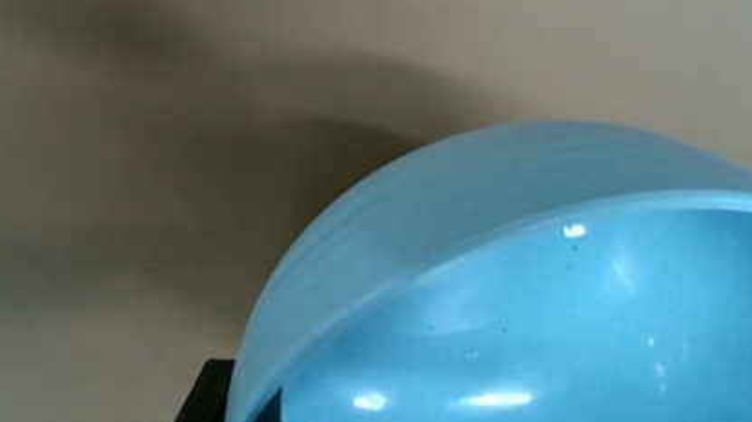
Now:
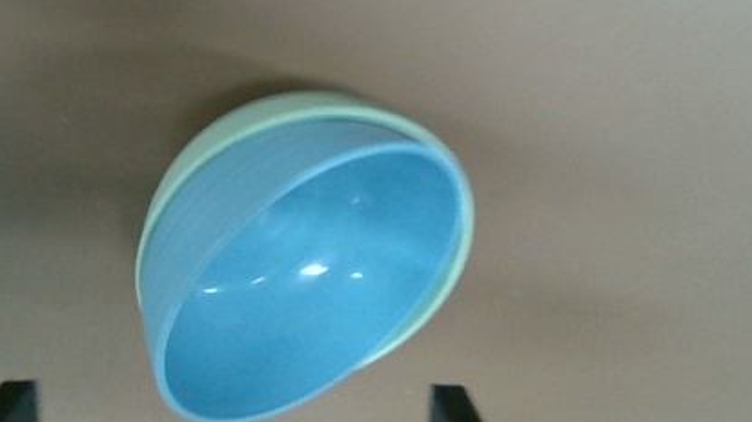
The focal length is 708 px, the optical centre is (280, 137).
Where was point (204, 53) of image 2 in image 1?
[327, 132]
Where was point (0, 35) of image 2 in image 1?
[116, 123]
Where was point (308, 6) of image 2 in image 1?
[436, 77]
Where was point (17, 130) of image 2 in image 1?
[130, 221]
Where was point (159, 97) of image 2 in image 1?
[278, 180]
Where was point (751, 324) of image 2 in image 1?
out of view
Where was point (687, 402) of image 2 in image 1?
out of view
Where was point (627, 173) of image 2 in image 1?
out of view
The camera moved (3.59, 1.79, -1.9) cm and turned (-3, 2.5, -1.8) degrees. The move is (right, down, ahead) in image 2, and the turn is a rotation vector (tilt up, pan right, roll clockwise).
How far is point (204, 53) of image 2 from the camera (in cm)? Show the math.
Same point in image 1: (327, 132)
Lens distortion: small
Without the rotation = (327, 132) rotated by (3, -2.5, 1.8) degrees = (297, 96)
Parallax in x = 297 − 204 = 93 px
Pixels from centre = 297 − 280 = 17 px
Depth = (focal length × move right − pixels from centre × move ahead) / parallax = (708 × 3.59 − 17 × (-1.9)) / 93 = (2541.72 − (-32.3)) / 93 = 2574.02 / 93 = 27.7 cm
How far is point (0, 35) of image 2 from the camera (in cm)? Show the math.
Same point in image 1: (116, 123)
Lens distortion: small
Without the rotation = (116, 123) rotated by (3, -2.5, 1.8) degrees = (84, 80)
Parallax in x = 84 − 0 = 84 px
Pixels from centre = 84 − 280 = -196 px
Depth = (focal length × move right − pixels from centre × move ahead) / parallax = (708 × 3.59 − (-196) × (-1.9)) / 84 = (2541.72 − 372.4) / 84 = 2169.32 / 84 = 25.8 cm
